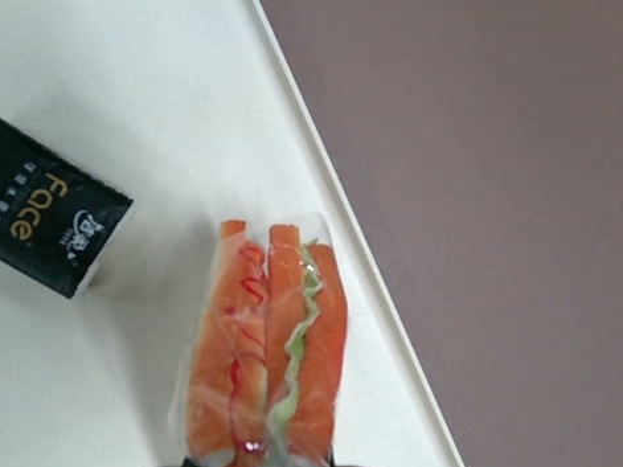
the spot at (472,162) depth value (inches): 11.9
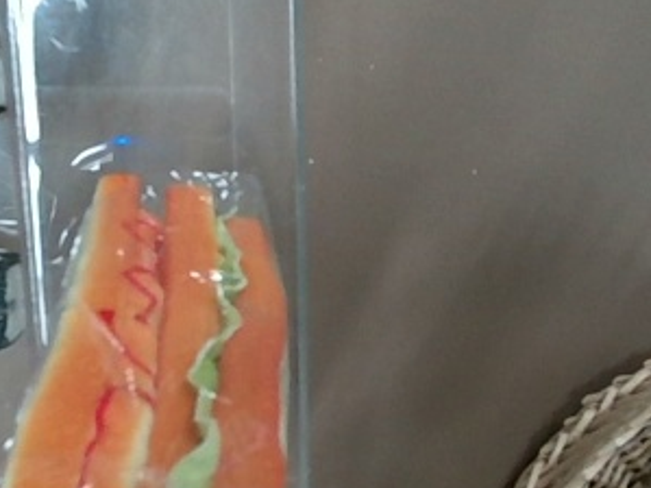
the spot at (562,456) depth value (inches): 15.4
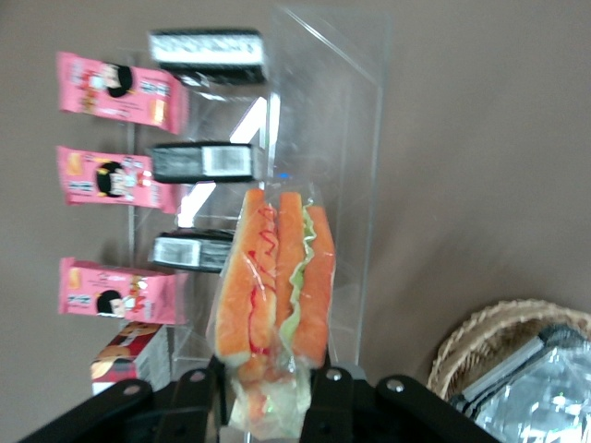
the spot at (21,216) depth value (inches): 16.0
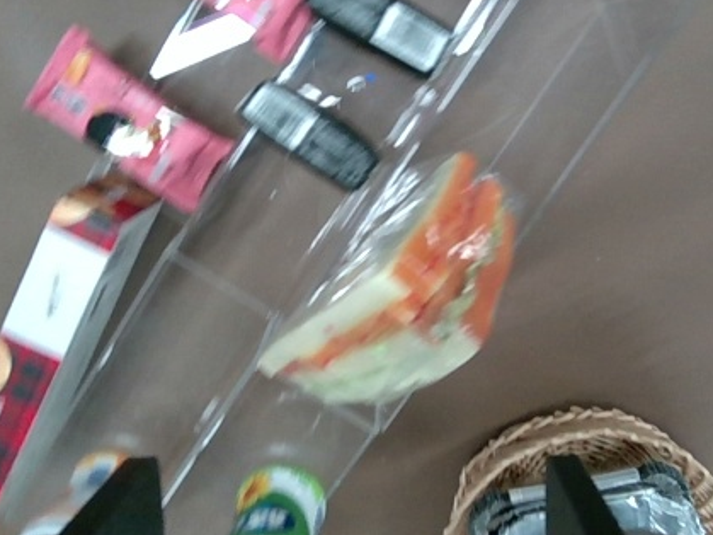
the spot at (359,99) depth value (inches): 18.2
